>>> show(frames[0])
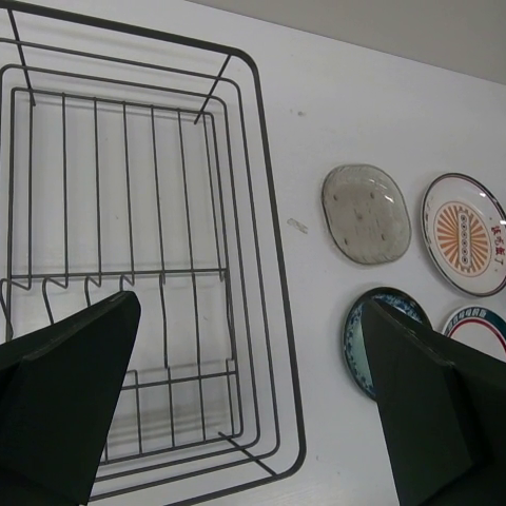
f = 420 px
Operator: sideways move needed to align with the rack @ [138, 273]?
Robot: 12.6 cm to the left
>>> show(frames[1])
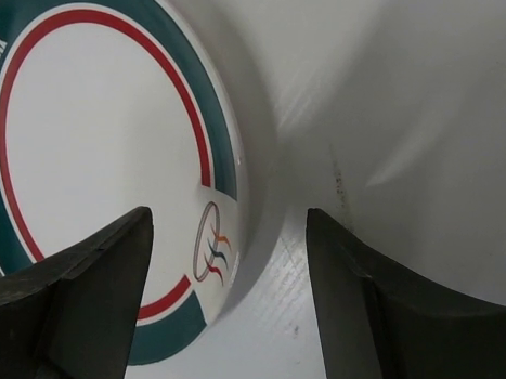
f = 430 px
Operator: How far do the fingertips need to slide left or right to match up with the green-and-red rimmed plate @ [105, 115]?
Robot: 5.5 cm to the left
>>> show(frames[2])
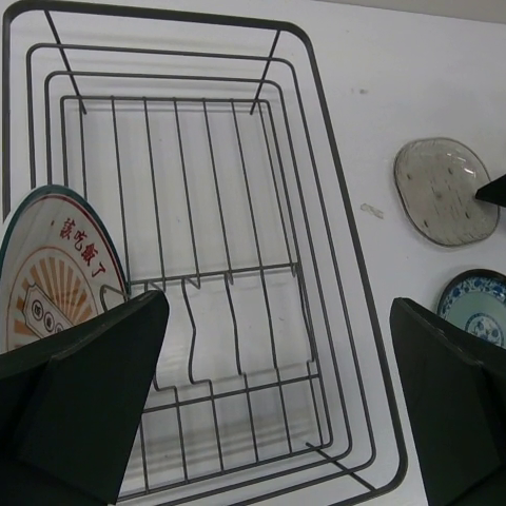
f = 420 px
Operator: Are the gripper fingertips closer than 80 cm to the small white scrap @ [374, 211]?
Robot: yes
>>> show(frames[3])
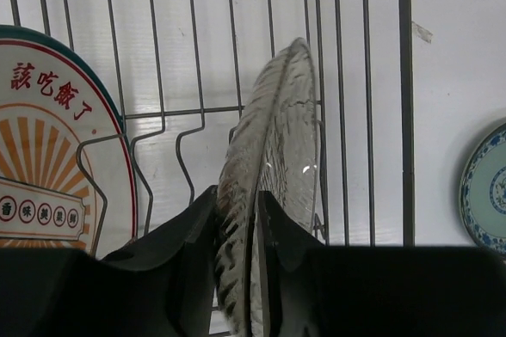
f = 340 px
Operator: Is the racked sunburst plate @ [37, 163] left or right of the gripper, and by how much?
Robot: 11.5 cm to the left
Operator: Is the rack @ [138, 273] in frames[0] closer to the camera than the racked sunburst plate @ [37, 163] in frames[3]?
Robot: no
